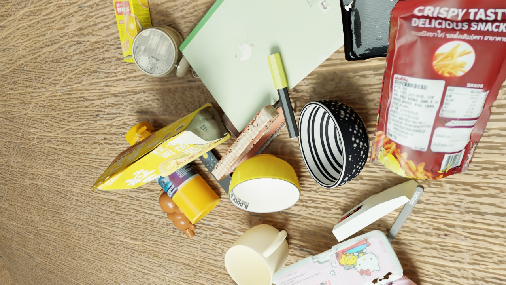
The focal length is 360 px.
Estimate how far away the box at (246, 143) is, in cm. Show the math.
Edge pixels: (281, 107), (218, 180)
Real span: about 16.1 cm
Span in pixels = sqrt((281 - 218)^2 + (180 - 107)^2) = 96 px
Depth = focal length * real span / span in pixels = 360 * 16.1 / 96 = 60.4 cm
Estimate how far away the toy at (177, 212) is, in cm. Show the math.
Edge pixels: (159, 196), (194, 235)
Real span: about 11.7 cm
Span in pixels = sqrt((194 - 159)^2 + (235 - 196)^2) = 52 px
Depth = focal length * real span / span in pixels = 360 * 11.7 / 52 = 81.0 cm
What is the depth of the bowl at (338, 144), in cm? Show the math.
Edge pixels: (332, 100), (332, 187)
Real span: about 12.2 cm
Span in pixels = 187 - 100 = 87 px
Depth = focal length * real span / span in pixels = 360 * 12.2 / 87 = 50.5 cm
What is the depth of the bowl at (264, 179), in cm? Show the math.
Edge pixels: (228, 188), (300, 188)
Real span: about 11.9 cm
Span in pixels = 300 - 228 = 72 px
Depth = focal length * real span / span in pixels = 360 * 11.9 / 72 = 59.5 cm
